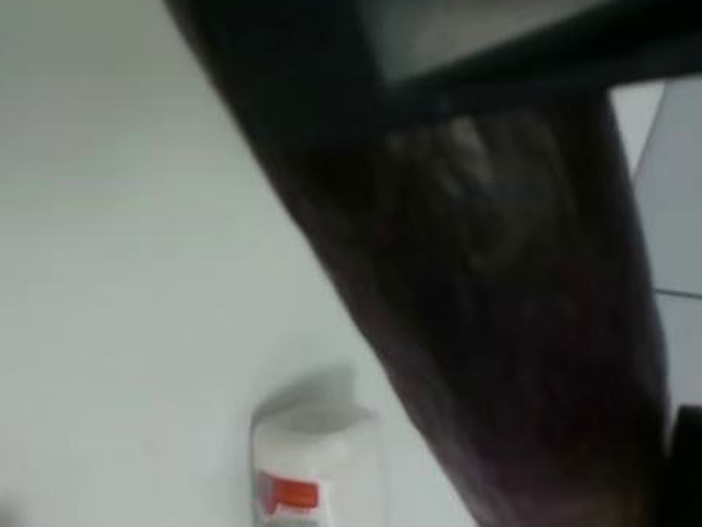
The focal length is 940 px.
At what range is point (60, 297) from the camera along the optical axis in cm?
33.4

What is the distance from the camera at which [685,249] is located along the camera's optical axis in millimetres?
638

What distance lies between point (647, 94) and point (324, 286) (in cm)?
35.3

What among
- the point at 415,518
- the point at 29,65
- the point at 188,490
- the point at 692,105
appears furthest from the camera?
the point at 692,105

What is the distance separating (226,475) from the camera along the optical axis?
40.3 centimetres

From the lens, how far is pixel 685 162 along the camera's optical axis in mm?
660

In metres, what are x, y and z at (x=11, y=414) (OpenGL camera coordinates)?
(-0.116, -0.051, -0.324)

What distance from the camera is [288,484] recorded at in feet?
1.294

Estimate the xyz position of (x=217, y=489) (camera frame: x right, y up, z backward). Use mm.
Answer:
(-57, -96, -400)

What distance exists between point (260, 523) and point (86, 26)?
216 mm

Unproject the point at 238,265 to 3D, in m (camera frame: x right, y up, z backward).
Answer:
(-0.047, -0.001, -0.397)

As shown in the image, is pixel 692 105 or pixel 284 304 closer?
pixel 284 304

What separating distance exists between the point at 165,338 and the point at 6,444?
0.072 m

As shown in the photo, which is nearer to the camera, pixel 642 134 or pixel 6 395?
pixel 6 395

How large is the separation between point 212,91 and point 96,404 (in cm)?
13.0

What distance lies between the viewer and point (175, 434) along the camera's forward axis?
38.0 cm

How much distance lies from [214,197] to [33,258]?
8.3cm

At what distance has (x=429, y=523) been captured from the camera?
1.716ft

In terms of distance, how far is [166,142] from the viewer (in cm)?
36.2

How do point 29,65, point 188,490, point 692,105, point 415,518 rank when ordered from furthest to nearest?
point 692,105 > point 415,518 > point 188,490 > point 29,65

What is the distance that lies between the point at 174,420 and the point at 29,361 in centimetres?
7.1

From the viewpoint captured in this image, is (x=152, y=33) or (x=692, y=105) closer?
(x=152, y=33)

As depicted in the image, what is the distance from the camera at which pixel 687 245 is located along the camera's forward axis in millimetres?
638
